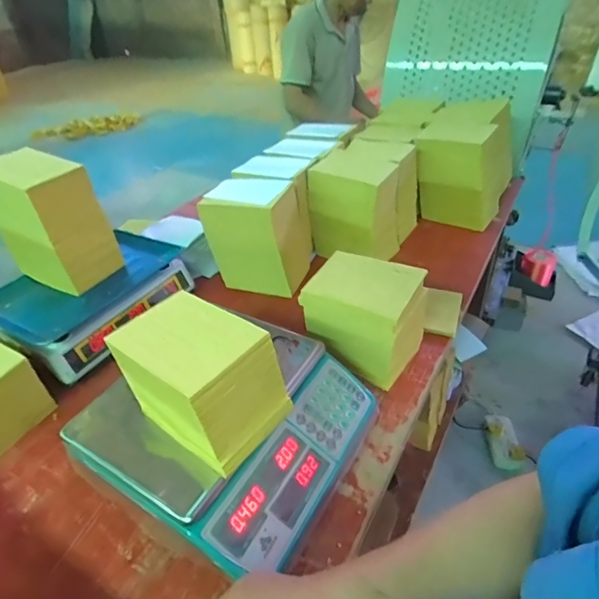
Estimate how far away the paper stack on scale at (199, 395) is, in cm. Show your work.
Edge pixels: (141, 314), (268, 434)
Real size: about 21.4 cm
Apparent size = sqrt((268 - 141)^2 + (434 - 314)^2) = 175 px
Focal length: about 420 px
Distance = focal length * real size / apparent size = 420 * 21.4 / 175 = 51.4 cm
